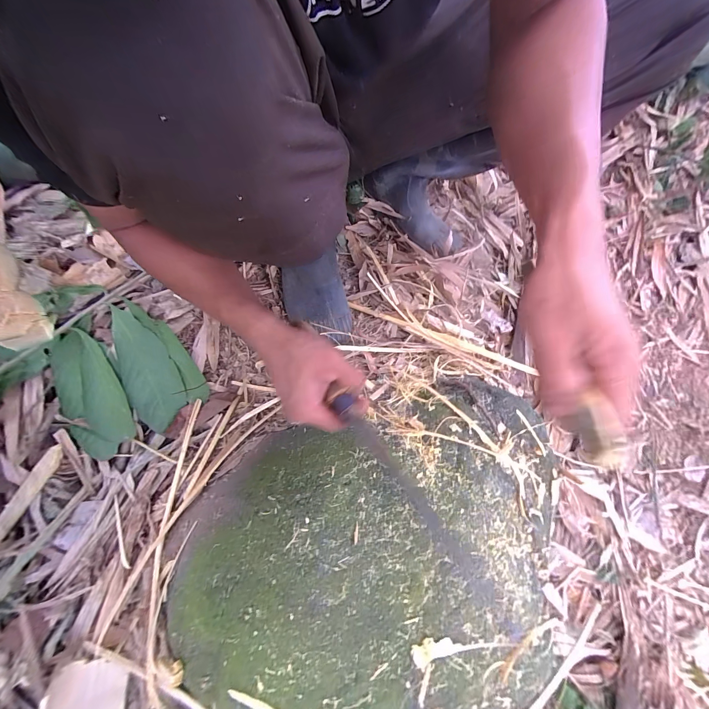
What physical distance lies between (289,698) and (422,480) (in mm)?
236

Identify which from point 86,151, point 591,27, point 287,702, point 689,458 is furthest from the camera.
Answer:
point 689,458

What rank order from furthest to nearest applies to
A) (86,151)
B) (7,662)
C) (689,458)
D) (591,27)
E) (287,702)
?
(689,458)
(7,662)
(287,702)
(591,27)
(86,151)

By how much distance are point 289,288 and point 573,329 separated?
43.2 centimetres

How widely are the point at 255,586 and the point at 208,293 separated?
12.01 inches

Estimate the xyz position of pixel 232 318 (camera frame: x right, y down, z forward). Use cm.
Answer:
(-12.5, -3.6, 31.7)

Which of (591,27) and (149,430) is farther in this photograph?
(149,430)

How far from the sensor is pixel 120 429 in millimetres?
443

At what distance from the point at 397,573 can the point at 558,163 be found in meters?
0.391

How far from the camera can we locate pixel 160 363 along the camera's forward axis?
47.6cm

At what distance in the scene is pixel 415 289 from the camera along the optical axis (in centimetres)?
56.4

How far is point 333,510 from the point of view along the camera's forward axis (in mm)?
340

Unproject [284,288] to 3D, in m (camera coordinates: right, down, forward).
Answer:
(-0.124, -0.117, 0.544)

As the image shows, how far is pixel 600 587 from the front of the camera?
65.2 cm

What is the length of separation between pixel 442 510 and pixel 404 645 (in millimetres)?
127

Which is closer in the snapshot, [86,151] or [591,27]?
[86,151]

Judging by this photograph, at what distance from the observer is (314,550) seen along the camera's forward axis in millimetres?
323

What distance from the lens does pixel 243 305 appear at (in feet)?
1.035

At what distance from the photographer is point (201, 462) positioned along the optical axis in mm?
451

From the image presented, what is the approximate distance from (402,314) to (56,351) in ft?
1.712

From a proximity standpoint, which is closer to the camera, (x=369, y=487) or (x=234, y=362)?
(x=369, y=487)

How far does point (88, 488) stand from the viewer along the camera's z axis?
42.9 centimetres

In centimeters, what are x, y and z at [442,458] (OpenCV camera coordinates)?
(10.7, 12.7, 37.6)
